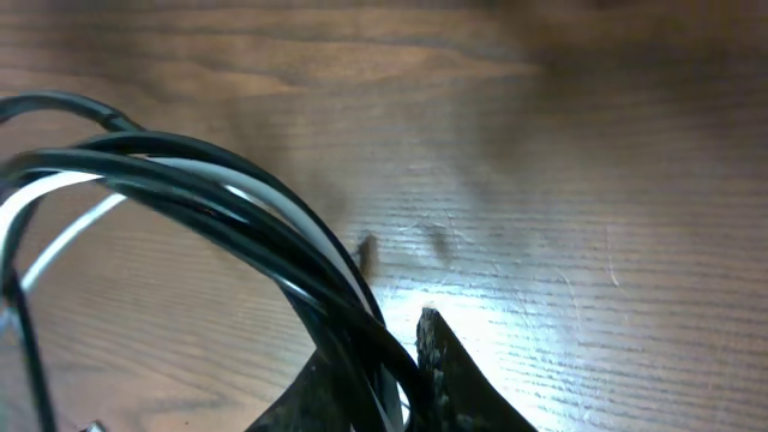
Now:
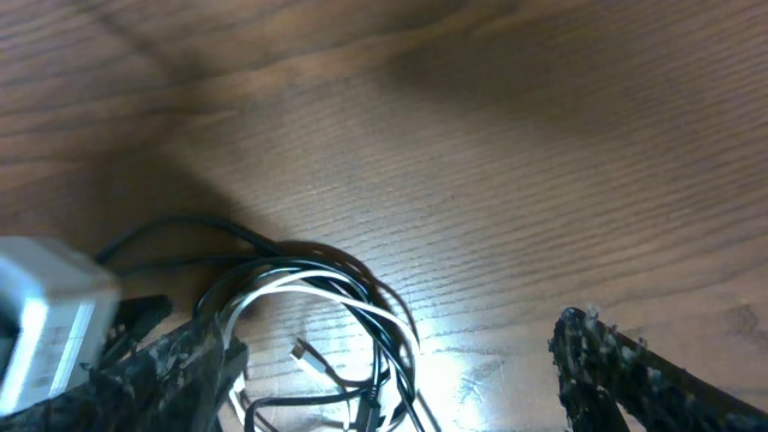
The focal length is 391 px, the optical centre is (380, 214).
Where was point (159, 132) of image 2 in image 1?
[411, 70]
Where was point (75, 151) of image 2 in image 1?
[294, 70]
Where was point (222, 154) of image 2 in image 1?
[495, 124]
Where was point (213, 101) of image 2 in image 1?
[508, 42]
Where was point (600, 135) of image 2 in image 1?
out of view
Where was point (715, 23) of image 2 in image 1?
out of view
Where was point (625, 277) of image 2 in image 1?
out of view
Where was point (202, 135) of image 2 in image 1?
[474, 89]
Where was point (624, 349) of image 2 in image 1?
on the gripper
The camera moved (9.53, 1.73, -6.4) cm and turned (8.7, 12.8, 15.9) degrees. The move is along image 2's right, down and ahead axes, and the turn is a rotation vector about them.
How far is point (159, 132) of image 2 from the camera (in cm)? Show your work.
In image 1: (411, 70)
Lens distortion: small
Corrected for the turn = (411, 70) rotated by (-8.7, -12.8, -15.9) degrees = (293, 141)
Disparity in x = 293 - 159 = 134 px
Pixels from centre = 293 - 380 = -87 px
Depth = (focal length * move right - pixels from centre * move ahead) / disparity = (391 * 9.53 - (-87) * (-6.4)) / 134 = (3726.23 - 556.8) / 134 = 3169.43 / 134 = 23.7 cm
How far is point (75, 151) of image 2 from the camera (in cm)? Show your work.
In image 1: (294, 70)
Lens distortion: small
Corrected for the turn = (294, 70) rotated by (-8.7, -12.8, -15.9) degrees = (172, 167)
Disparity in x = 172 - 75 = 97 px
Pixels from centre = 172 - 380 = -208 px
Depth = (focal length * move right - pixels from centre * move ahead) / disparity = (391 * 9.53 - (-208) * (-6.4)) / 97 = (3726.23 - 1331.2) / 97 = 2395.03 / 97 = 24.7 cm
